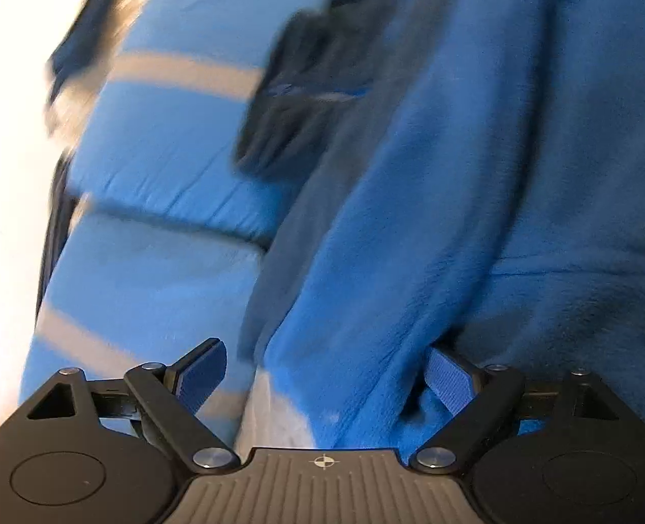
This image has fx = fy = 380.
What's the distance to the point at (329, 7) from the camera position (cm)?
Roughly 39.0 centimeters.
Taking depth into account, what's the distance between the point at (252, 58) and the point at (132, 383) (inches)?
It comes to 19.1 inches.
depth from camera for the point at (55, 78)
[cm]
It's roughly 49.2 centimeters from the lens.
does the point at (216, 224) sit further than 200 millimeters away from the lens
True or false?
true
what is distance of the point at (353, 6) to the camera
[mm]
That's 368 millimeters.
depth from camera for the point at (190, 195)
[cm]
Somewhere near 45.7 centimeters.
